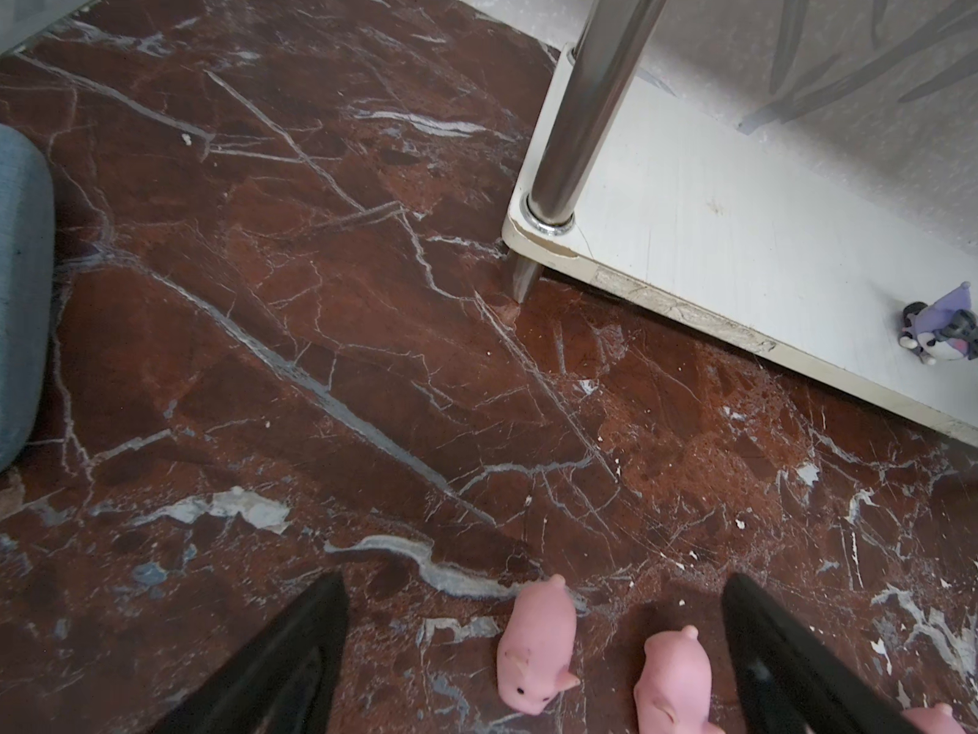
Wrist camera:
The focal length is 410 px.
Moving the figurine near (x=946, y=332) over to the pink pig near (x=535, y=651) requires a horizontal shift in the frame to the left.
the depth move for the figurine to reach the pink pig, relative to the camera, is closer
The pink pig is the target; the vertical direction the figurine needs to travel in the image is down.
